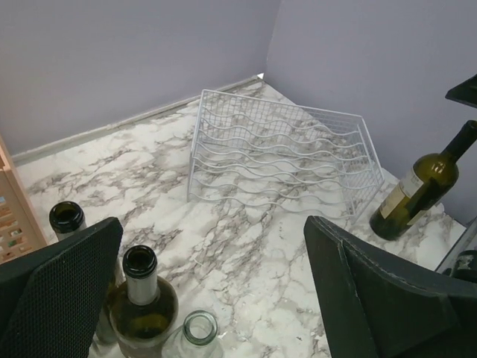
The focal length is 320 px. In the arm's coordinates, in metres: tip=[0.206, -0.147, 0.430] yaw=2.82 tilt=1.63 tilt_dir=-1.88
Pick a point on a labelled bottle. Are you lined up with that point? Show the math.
Labelled bottle: at (200, 324)
Where the gripper would land if lowered straight down: (188, 336)
Offset right in the picture ≈ 0.011 m
Offset up in the picture ≈ 0.018 m
Picture right, in the arm's axes = (cos(yaw), sin(yaw)) = (cos(2.82), sin(2.82)) = (-0.949, 0.316)
Picture up, in the arm's axes = (-sin(yaw), cos(yaw)) = (-0.316, -0.949)
Move = offset right * picture right + offset up * picture up = 0.011 * (-0.949, 0.316) + 0.018 * (-0.316, -0.949) = (-0.016, -0.014) m
Target = tip + move = (0.206, -0.147) + (-0.016, -0.014) = (0.190, -0.161) m
Distance to move = sqrt((-0.016)^2 + (-0.014)^2) = 0.021 m
Lined up (within 0.02 m)? 0.021 >= 0.02, so no
